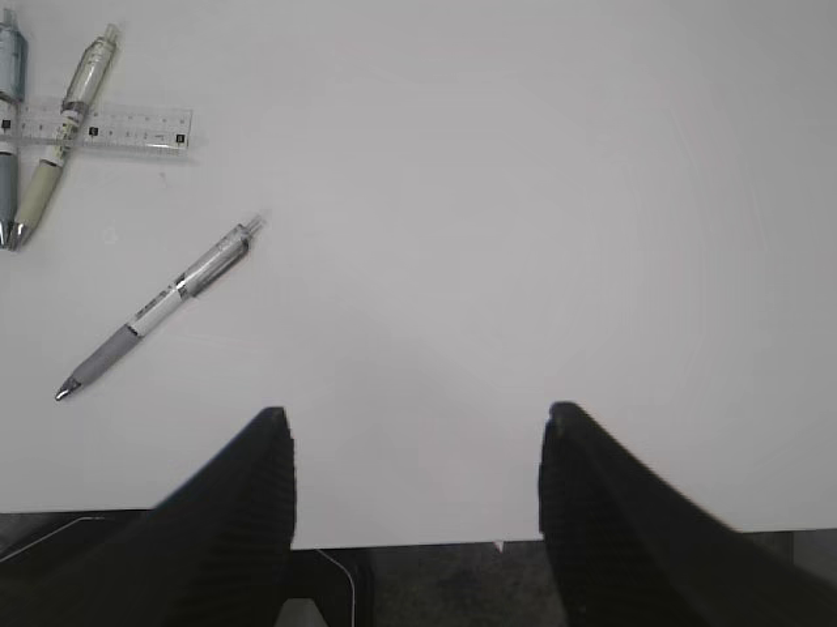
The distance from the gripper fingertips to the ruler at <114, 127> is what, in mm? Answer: Approximately 342 mm
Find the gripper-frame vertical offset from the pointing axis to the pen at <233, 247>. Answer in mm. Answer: Down 60 mm
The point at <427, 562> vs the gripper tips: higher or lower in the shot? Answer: Lower
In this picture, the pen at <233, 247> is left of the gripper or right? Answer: Left
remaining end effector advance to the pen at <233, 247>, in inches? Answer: Approximately 10.0 in
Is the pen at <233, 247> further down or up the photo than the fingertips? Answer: Up
